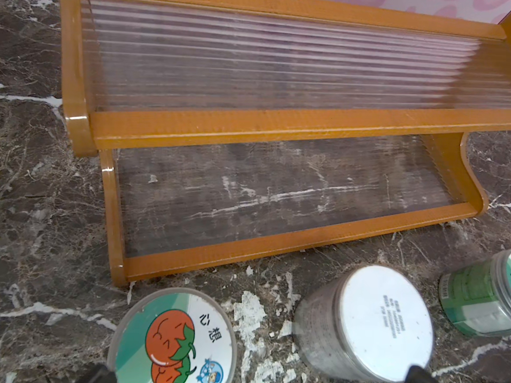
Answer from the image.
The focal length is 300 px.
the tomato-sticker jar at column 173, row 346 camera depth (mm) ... 197
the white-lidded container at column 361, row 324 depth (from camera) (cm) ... 23
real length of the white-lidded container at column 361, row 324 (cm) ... 12
